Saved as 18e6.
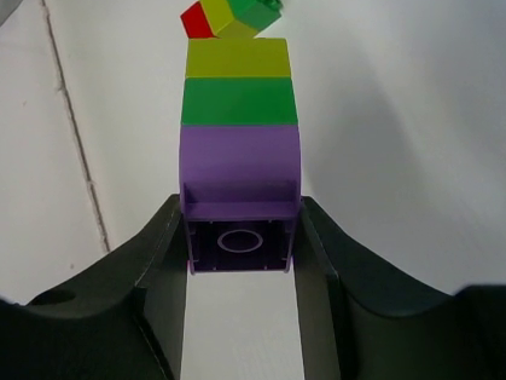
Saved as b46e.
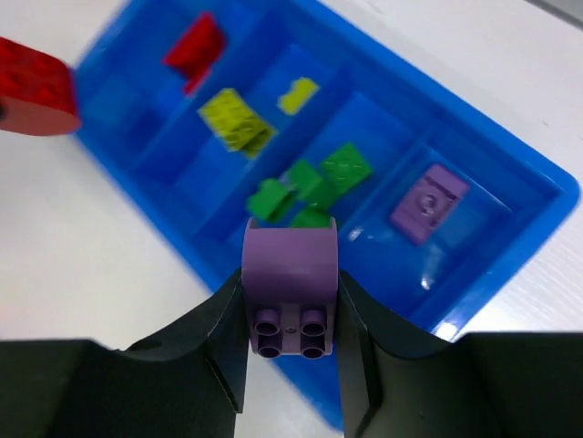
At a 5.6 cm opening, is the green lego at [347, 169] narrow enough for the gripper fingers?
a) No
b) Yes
b

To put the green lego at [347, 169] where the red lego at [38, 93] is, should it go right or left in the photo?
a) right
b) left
b

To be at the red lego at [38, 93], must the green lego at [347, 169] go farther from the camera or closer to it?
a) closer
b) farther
a

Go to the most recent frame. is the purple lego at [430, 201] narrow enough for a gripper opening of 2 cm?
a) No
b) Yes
a

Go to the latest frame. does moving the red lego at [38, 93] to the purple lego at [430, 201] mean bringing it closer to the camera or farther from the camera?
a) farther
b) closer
a

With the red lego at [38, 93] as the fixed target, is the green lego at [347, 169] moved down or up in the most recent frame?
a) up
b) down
a

